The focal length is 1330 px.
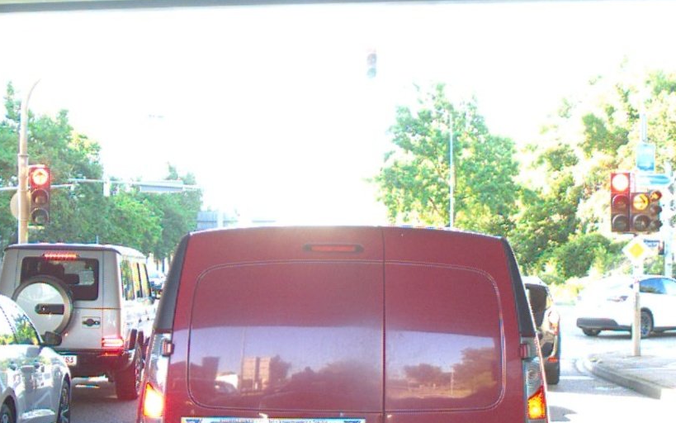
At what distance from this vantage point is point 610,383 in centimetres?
2095

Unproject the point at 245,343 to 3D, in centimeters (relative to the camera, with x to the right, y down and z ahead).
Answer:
(-35, 48, 507)

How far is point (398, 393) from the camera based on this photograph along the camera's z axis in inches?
198

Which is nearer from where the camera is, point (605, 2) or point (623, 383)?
point (605, 2)

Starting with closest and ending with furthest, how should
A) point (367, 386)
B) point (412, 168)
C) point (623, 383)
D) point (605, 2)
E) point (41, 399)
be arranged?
point (367, 386) → point (41, 399) → point (605, 2) → point (623, 383) → point (412, 168)

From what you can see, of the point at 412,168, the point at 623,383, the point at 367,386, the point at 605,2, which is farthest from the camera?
the point at 412,168

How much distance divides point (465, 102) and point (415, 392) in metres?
68.1

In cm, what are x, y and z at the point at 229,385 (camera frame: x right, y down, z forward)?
(-42, 63, 506)

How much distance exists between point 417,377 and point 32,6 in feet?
51.9

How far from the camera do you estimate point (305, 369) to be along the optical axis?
5.03 metres

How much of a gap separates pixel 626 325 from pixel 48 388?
25.5 meters

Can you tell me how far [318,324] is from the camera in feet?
16.6

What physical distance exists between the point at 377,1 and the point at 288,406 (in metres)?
14.5

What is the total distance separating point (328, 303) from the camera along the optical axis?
505cm

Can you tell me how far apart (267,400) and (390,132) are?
7188cm

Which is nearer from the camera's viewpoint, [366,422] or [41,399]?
[366,422]

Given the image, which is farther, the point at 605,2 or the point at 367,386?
the point at 605,2

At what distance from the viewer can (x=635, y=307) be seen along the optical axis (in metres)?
35.3

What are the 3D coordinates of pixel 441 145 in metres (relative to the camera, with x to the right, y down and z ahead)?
(5.52, -3.32, 71.26)

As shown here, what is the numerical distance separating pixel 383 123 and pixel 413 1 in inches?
2248

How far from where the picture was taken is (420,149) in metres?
72.8

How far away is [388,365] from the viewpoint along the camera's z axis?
504cm

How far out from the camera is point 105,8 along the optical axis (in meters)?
19.5
